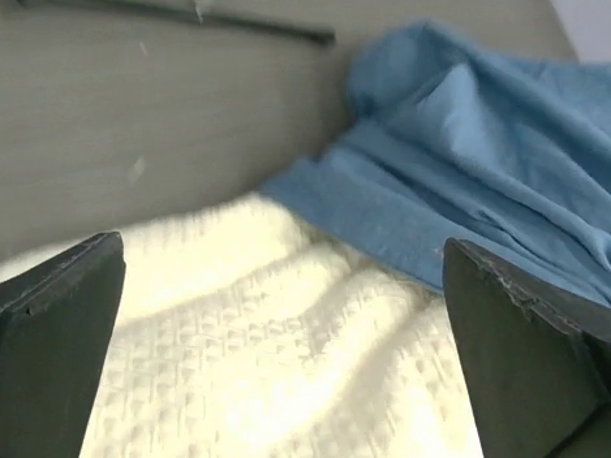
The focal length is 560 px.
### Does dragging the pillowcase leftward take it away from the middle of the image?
no

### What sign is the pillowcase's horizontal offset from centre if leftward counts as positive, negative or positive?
negative

